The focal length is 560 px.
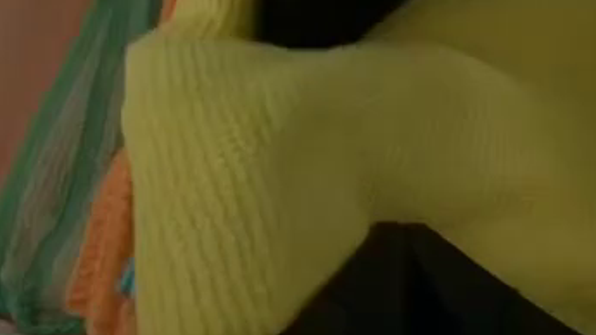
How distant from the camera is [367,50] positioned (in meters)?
0.11

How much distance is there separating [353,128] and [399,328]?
4.2 cm

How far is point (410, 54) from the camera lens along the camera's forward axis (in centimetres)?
11.0

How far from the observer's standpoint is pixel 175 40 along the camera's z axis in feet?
0.33

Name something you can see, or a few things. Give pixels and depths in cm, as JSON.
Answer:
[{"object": "yellow towel", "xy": [581, 137], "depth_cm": 11.8}]

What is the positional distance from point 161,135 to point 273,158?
18mm

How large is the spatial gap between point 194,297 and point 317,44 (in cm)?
5.8

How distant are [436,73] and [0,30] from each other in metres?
0.14

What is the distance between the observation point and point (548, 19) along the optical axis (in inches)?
4.85

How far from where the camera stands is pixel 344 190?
96mm

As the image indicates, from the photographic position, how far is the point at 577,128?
11.8cm

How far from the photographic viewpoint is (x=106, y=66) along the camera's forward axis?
0.556 ft

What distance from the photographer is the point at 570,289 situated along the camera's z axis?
0.347 ft

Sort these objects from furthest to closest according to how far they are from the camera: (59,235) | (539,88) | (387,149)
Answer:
(59,235), (539,88), (387,149)

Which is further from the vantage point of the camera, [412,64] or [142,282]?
[412,64]

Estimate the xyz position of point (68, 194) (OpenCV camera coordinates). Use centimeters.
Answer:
(-5.9, 0.7, 15.2)

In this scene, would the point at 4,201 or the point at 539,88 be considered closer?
the point at 539,88

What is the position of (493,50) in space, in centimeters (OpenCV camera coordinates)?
(4.5, -2.7, 12.3)
